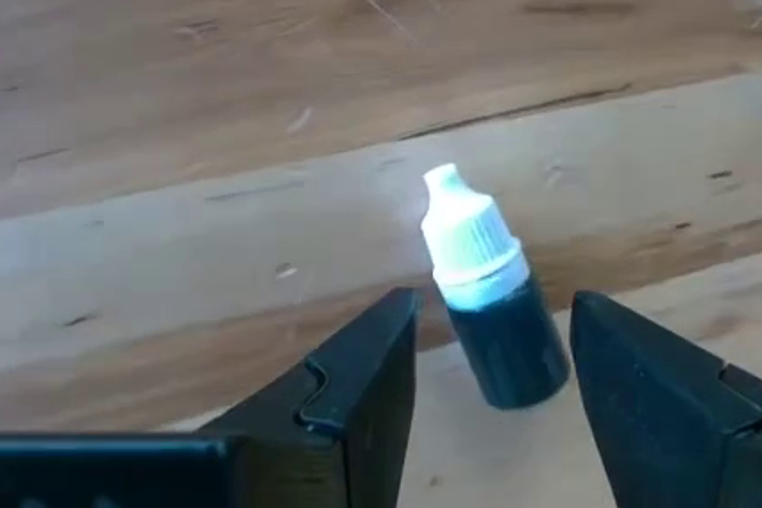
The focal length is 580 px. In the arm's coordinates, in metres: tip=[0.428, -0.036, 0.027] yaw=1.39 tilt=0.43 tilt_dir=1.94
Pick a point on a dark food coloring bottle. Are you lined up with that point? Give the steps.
Dark food coloring bottle: at (491, 315)
Spot straight below the gripper: (504, 318)
Offset right in the picture ≈ -0.003 m
Offset up in the picture ≈ 0.001 m
Picture right, in the arm's axes = (cos(yaw), sin(yaw)) = (cos(1.39), sin(1.39)) = (0.180, 0.984)
Picture up, in the arm's axes = (-sin(yaw), cos(yaw)) = (-0.984, 0.180)
Move = offset right × picture right + offset up × picture up = -0.003 × (0.180, 0.984) + 0.001 × (-0.984, 0.180) = (-0.002, -0.003) m
Goal = tip + move = (0.428, -0.036) + (-0.002, -0.003) = (0.426, -0.039) m
Length of the move = √((-0.002)² + (-0.003)²) = 0.004 m
Lined up (within 0.02 m)? 0.004 < 0.02, so yes
